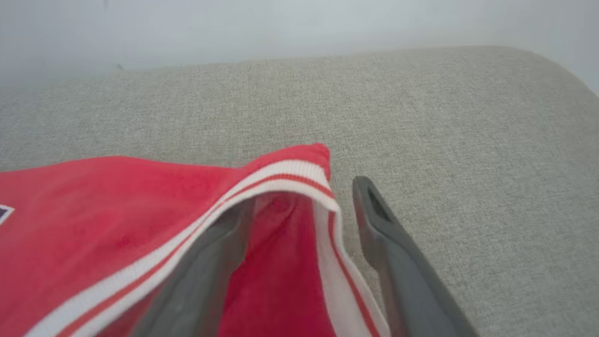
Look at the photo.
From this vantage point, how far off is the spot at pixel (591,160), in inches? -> 7.0 inches
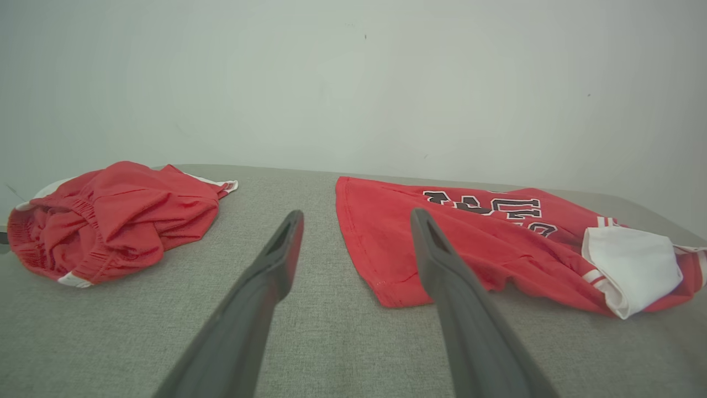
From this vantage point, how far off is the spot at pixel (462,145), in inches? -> 26.1 inches
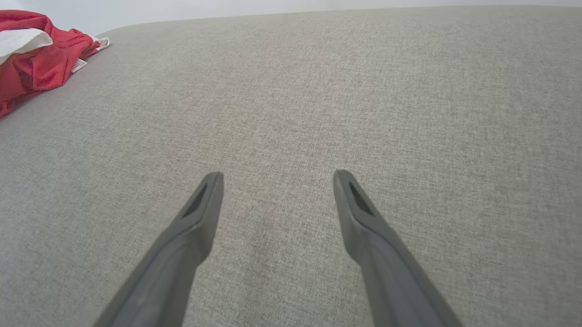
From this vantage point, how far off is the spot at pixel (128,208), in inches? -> 7.1 inches
